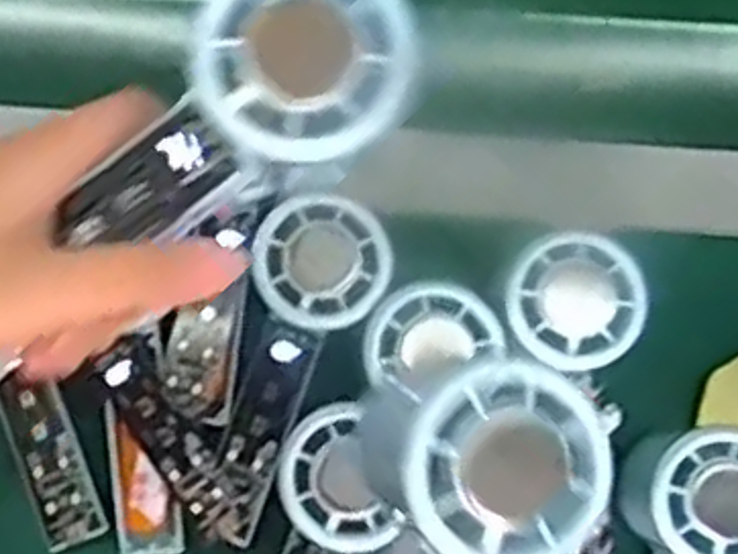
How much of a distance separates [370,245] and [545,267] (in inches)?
2.91

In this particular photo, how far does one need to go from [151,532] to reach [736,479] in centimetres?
24.0

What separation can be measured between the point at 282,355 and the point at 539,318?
108 mm

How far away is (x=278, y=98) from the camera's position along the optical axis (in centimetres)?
31.4

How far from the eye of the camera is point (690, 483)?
19.94 inches

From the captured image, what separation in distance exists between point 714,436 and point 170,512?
0.739 feet

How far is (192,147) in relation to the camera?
31.9cm

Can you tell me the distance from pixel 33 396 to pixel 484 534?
0.24m

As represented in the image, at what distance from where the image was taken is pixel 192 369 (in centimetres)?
51.5

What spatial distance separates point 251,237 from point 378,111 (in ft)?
0.68

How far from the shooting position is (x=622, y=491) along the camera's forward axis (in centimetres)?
54.8

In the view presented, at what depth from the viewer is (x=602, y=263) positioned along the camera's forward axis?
0.52m

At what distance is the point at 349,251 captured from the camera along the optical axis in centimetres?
50.7

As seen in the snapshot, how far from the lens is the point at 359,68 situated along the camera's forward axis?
1.038ft

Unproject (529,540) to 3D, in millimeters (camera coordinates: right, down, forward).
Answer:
(42, 70, 331)

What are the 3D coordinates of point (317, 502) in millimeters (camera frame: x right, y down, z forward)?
(-22, 91, 491)

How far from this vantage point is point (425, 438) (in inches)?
12.82

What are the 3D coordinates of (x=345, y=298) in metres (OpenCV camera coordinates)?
(-0.011, 0.009, 0.507)
